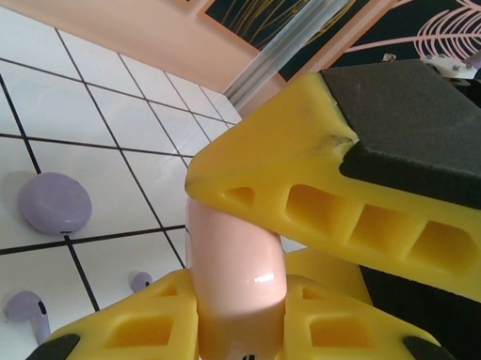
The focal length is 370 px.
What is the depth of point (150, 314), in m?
0.070
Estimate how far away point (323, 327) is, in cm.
7.0
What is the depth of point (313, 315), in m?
0.070
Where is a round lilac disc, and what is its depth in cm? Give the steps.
Position in the image: (54, 203)
Edges: (23, 188), (87, 220)
Apparent size = sqrt((87 - 23)^2 + (220 - 188)^2) = 72 px
Actual size ≈ 4.8 cm
Depth = focal length * actual size / apparent size = 370 * 4.8 / 72 = 24.7 cm
